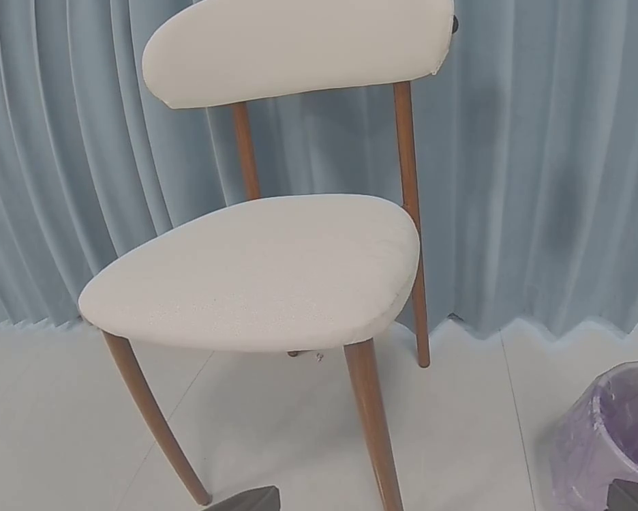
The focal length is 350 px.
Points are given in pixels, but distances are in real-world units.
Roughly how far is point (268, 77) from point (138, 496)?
790mm

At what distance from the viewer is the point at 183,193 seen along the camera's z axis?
85.3 cm

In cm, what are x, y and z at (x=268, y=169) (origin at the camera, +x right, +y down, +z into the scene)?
(-11.1, -18.3, 78.5)

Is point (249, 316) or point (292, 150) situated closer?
point (249, 316)

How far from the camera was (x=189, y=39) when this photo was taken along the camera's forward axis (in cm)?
52.7

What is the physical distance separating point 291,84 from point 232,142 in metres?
0.234

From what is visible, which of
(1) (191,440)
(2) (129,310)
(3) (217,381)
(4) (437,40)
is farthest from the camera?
(3) (217,381)

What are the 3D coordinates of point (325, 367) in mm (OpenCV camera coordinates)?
(9, 271, 851)

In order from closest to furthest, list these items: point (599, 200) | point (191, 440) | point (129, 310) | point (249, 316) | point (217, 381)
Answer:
1. point (249, 316)
2. point (129, 310)
3. point (599, 200)
4. point (191, 440)
5. point (217, 381)

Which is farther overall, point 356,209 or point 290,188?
point 290,188

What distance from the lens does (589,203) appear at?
580 millimetres

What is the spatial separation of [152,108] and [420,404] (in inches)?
34.47

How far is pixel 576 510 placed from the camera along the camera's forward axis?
1.038ft

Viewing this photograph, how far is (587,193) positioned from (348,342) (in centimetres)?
62.4

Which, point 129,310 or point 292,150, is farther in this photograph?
point 292,150

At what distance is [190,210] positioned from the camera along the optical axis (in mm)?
872

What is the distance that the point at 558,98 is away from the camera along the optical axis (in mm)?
584

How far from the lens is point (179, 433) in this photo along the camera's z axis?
0.744 meters

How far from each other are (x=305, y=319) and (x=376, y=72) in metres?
0.384

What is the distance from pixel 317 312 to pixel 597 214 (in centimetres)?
67.8

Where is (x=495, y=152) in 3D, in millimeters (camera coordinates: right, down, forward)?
(327, -211, 621)

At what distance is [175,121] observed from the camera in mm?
792

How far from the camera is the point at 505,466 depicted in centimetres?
49.4
